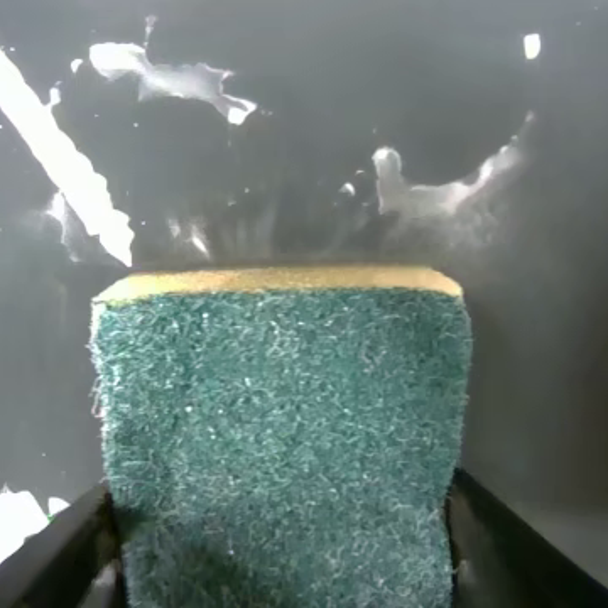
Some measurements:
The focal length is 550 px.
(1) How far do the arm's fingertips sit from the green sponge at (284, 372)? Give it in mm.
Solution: approximately 30 mm
